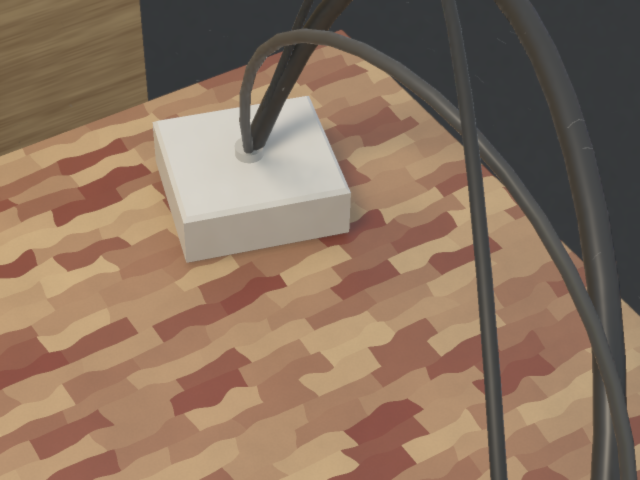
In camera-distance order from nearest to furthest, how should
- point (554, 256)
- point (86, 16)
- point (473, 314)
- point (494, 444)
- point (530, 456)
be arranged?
point (494, 444), point (554, 256), point (530, 456), point (473, 314), point (86, 16)

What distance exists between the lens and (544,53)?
49.2 centimetres

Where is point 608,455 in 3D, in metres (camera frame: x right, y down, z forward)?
(0.086, 0.064, 0.423)

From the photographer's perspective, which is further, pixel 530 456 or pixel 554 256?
pixel 530 456

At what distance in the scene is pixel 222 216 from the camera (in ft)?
2.129

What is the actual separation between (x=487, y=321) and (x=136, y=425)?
28.0 cm

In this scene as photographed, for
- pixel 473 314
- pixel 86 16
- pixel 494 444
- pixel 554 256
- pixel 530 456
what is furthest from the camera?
pixel 86 16

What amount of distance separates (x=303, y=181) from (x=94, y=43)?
1.568ft

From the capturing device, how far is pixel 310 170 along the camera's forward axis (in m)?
0.669

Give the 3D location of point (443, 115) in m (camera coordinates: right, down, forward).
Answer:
(0.037, -0.037, 0.423)

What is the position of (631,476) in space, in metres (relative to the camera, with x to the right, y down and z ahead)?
(0.089, 0.068, 0.407)

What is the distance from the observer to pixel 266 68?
76.9cm

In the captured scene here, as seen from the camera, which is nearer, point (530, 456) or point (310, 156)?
point (530, 456)

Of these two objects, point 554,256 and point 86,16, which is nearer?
point 554,256

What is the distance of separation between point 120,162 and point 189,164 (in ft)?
0.193

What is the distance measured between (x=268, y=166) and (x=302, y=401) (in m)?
0.121

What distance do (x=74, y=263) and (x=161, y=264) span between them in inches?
1.60

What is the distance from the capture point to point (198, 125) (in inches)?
27.16

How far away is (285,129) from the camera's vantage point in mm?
689

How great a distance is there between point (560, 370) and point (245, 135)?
0.576ft

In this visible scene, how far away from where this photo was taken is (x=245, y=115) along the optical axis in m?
0.617

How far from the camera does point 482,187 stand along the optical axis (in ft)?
1.222

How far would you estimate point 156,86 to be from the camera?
2.100m
